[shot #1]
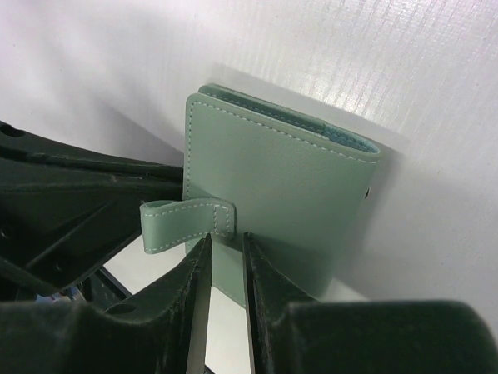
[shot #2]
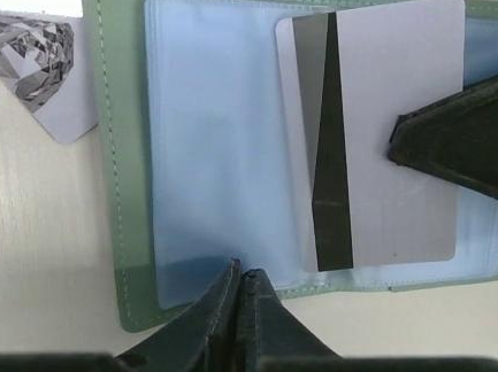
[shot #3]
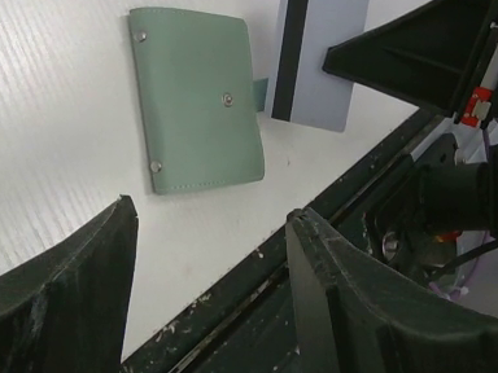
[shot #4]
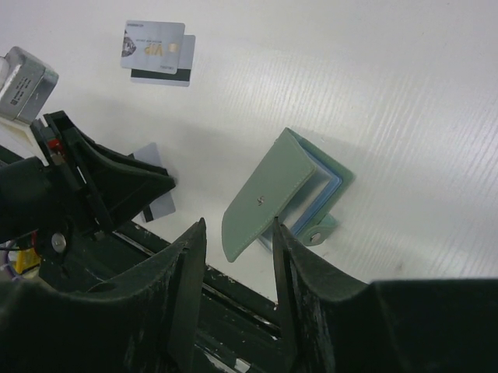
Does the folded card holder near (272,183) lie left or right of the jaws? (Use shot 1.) right
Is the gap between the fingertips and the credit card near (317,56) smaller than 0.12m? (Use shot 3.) no
